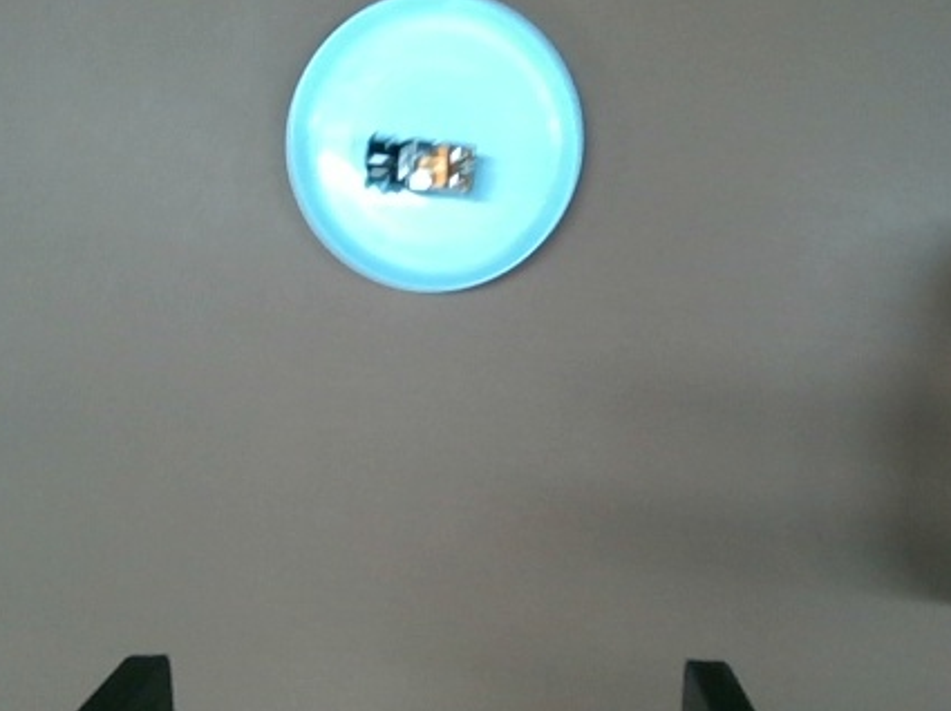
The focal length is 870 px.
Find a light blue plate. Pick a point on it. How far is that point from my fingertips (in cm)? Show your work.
Where the fingertips would meet: at (427, 708), depth ≈ 16.4 cm
Light blue plate: at (453, 68), depth ≈ 55.4 cm
Forward = object depth - fingertip depth = 55.4 - 16.4 = 39.0 cm
Right of the fingertips ≈ -0.8 cm
Down from the fingertips ≈ -26.2 cm
Total distance = √(forward² + right² + down²) = √(39.0² + (-0.8)² + (-26.2)²) = 47.0 cm
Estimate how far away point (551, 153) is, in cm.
55.4
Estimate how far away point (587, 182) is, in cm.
56.6
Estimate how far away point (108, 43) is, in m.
0.563
